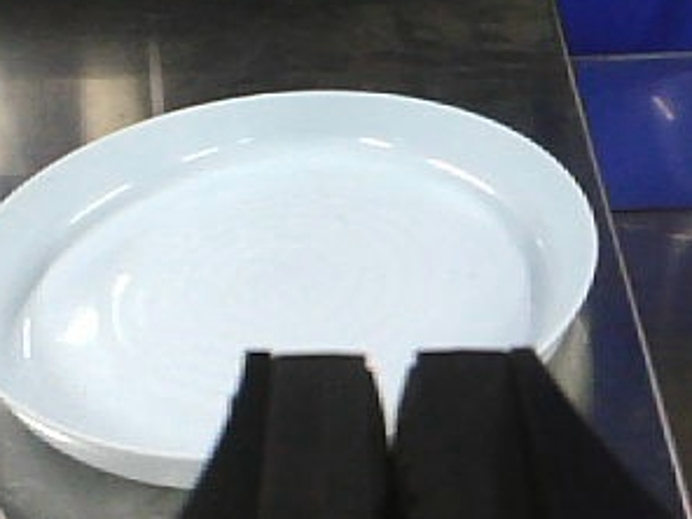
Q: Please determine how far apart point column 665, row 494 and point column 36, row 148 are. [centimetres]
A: about 27.3 cm
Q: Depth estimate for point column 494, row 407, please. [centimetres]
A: about 10.5 cm
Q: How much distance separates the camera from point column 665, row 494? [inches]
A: about 11.5 in
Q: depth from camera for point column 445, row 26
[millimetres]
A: about 517 mm
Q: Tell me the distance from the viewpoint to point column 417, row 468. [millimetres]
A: about 98 mm
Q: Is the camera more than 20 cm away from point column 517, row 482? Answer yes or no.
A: no
